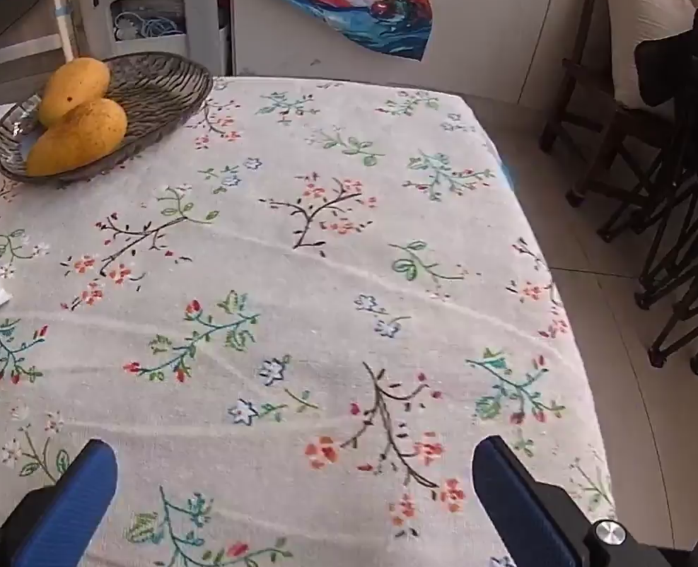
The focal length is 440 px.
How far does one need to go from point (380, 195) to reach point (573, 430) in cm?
13.3

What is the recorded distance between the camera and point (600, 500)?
0.389 feet

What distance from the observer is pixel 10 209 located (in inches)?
6.90

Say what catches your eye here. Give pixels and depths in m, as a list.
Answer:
- square tabletop [294,288]: 0.163 m
- shallow woven grey dish [160,93]: 0.238 m

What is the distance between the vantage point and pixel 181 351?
0.459 ft

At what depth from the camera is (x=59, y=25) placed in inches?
31.51

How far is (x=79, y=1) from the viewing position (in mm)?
756

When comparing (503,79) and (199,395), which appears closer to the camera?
(199,395)

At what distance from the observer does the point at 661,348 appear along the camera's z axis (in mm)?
749

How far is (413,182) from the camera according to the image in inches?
8.42

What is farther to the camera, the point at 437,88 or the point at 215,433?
the point at 437,88

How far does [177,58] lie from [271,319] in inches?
9.02

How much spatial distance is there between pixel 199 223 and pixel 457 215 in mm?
118

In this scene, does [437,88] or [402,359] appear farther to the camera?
[437,88]

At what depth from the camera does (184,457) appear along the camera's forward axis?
0.12 m

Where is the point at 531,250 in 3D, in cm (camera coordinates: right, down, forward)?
(8.7, -1.7, 19.3)

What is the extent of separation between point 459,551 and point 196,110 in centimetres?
26.2

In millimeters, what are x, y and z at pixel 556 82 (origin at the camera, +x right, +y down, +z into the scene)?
(624, -596, 1077)
